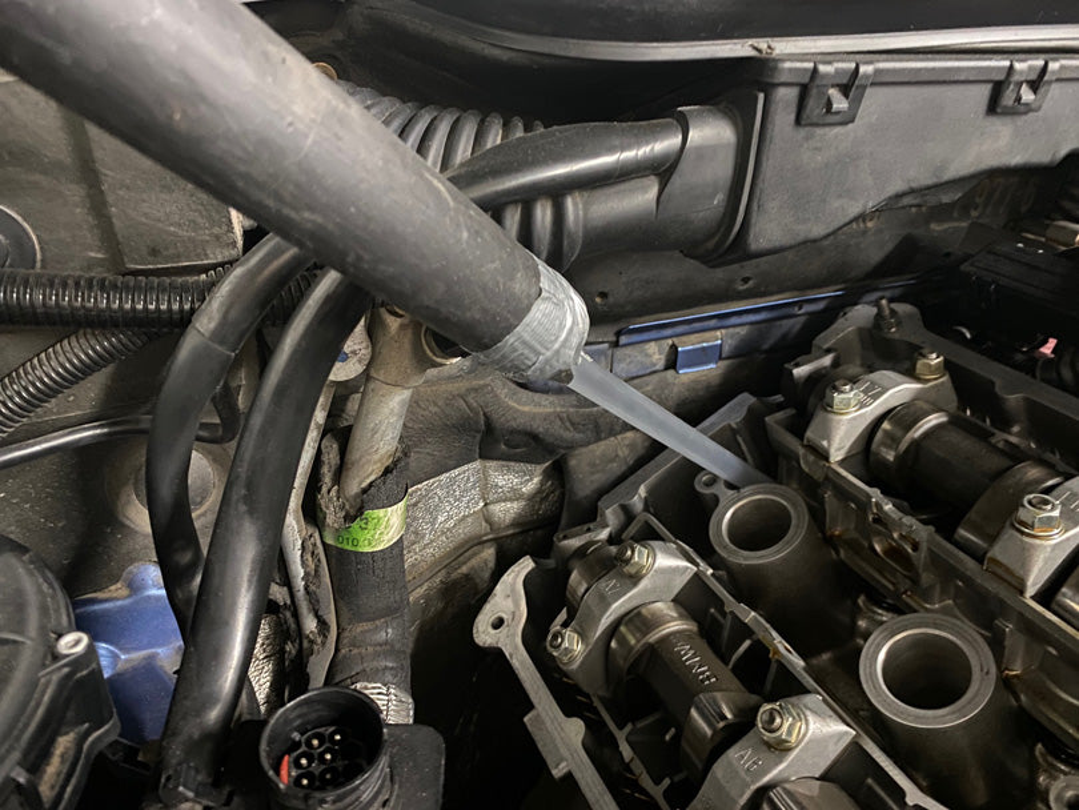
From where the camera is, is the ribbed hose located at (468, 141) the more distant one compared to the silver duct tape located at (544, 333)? Yes
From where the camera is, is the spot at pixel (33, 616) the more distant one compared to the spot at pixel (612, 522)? No
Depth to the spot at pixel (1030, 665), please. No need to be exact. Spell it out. Three hundred ninety-four millimetres
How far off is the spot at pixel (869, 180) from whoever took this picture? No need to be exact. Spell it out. Four hundred four millimetres
